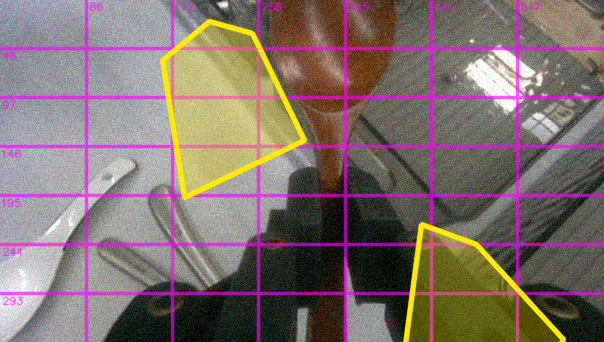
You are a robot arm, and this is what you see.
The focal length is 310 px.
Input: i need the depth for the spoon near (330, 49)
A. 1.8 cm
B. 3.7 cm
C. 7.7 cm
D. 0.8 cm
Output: C
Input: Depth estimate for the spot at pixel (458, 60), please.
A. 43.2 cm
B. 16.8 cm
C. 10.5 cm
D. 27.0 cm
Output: D
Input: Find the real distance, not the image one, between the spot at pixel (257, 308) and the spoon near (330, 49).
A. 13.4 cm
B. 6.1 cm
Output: B
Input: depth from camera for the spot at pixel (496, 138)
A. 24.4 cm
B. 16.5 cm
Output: A
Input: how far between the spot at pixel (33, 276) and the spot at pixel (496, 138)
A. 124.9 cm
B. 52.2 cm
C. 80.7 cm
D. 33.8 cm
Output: D
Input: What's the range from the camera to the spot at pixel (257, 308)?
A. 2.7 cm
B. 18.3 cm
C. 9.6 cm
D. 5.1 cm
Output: D
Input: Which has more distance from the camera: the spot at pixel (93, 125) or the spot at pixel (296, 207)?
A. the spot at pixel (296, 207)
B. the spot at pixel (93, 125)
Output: B
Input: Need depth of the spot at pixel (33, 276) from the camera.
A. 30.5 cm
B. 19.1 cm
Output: B
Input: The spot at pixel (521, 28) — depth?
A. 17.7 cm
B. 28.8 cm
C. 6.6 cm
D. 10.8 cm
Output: B
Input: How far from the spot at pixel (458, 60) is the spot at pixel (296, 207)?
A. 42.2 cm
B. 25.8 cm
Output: B
